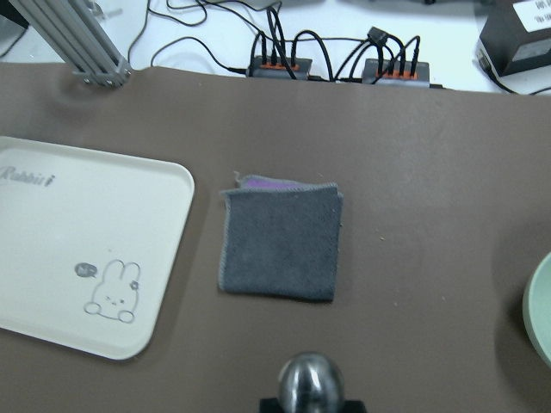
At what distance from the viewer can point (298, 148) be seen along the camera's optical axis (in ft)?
1.541

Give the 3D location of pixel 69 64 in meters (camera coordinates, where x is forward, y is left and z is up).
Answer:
(0.506, 0.264, 0.180)

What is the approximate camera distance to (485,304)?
15.20 inches

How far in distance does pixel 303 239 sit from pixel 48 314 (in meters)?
0.293

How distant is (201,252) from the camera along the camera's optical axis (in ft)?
1.449

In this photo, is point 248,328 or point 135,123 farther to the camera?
point 135,123

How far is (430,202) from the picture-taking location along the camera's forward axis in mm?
428

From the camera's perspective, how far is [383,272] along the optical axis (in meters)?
0.409

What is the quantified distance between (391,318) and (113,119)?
41.5 cm

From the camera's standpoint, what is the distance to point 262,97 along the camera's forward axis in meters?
0.499

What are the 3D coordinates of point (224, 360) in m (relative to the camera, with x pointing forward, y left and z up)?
(0.400, 0.052, -0.156)

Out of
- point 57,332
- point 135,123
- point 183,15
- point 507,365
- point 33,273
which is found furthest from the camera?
point 183,15

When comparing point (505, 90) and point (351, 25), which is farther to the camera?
point (351, 25)

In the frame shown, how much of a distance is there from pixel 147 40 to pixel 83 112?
0.238 metres

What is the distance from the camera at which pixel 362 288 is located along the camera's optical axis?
15.98 inches

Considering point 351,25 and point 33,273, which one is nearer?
point 33,273

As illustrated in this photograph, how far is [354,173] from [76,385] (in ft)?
1.219

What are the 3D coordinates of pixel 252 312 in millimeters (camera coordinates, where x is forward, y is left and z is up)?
(412, 25, -111)

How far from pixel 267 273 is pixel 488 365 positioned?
8.85 inches

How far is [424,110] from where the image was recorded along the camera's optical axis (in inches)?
18.35

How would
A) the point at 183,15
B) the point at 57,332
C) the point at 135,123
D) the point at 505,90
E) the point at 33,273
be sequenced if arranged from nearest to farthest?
the point at 57,332, the point at 33,273, the point at 135,123, the point at 505,90, the point at 183,15

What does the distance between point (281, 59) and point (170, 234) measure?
30.2 centimetres

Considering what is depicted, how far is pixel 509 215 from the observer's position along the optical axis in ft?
1.353
